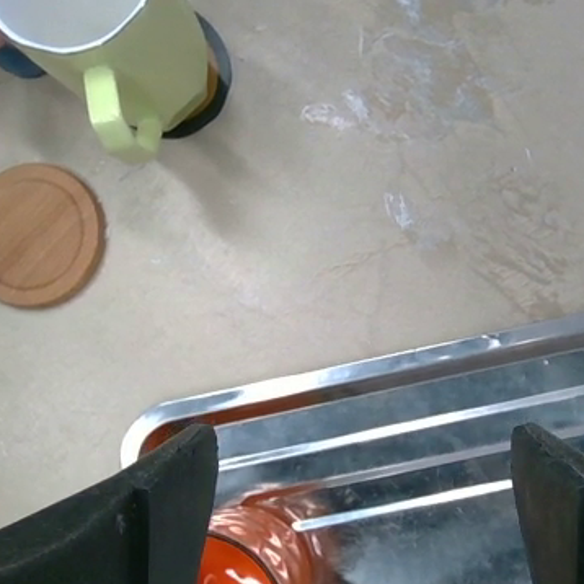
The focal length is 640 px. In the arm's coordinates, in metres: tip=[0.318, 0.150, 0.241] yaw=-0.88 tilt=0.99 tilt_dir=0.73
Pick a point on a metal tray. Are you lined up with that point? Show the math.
Metal tray: pixel (392, 444)
Where the gripper would land if lowered vertically: (393, 429)
Offset right in the image ≈ -0.001 m
Offset up in the image ≈ -0.009 m
Image right, in the arm's axes = (cos(yaw), sin(yaw)) = (cos(-0.88), sin(-0.88)) = (0.637, -0.771)
Image up, in the arm's axes = (-sin(yaw), cos(yaw)) = (0.771, 0.637)
Move = offset right × image right + offset up × image up = -0.001 × (0.637, -0.771) + (-0.009) × (0.771, 0.637) = (-0.008, -0.005) m
Target = tip + move = (0.318, 0.150) + (-0.008, -0.005) = (0.310, 0.145) m
Distance to move = √((-0.008)² + (-0.005)²) = 0.009 m
Lined up (within 0.02 m)? 0.009 < 0.02, so yes
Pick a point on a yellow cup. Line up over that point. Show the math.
Yellow cup: pixel (116, 33)
Where the gripper would land if lowered vertically: (393, 429)
Offset right in the image ≈ -0.117 m
Offset up in the image ≈ 0.176 m
Image right, in the arm's axes = (cos(yaw), sin(yaw)) = (cos(-0.88), sin(-0.88)) = (0.637, -0.771)
Image up, in the arm's axes = (-sin(yaw), cos(yaw)) = (0.771, 0.637)
Move = offset right × image right + offset up × image up = -0.117 × (0.637, -0.771) + 0.176 × (0.771, 0.637) = (0.061, 0.202) m
Target = tip + move = (0.318, 0.150) + (0.061, 0.202) = (0.379, 0.352) m
Distance to move = √(0.061² + 0.202²) = 0.211 m
Lined up already (within 0.02 m)? 0.211 ≥ 0.02, so no
